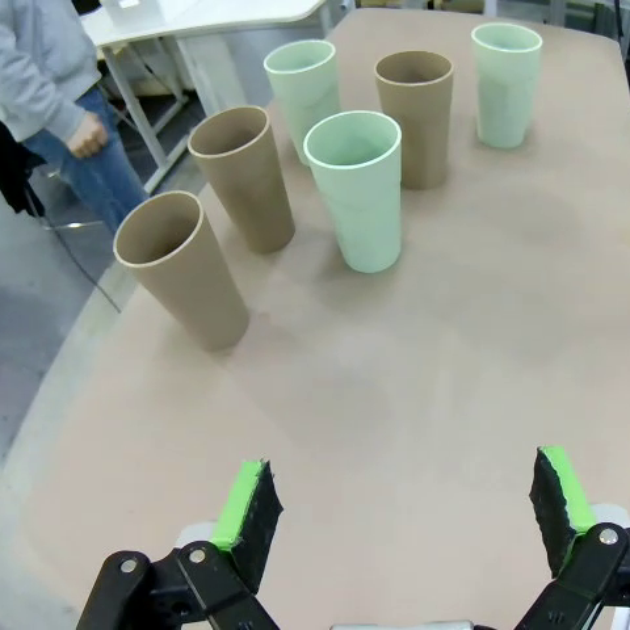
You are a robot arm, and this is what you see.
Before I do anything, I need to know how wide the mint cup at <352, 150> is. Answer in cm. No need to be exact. Close to 7 cm.
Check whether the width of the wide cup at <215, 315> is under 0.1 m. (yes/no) Yes
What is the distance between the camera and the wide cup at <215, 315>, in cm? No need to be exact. Approximately 45 cm.
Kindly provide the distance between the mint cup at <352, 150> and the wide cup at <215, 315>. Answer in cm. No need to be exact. roughly 21 cm
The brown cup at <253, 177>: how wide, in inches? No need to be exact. Approximately 3 in.
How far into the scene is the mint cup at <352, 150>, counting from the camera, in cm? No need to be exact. Looks like 46 cm.
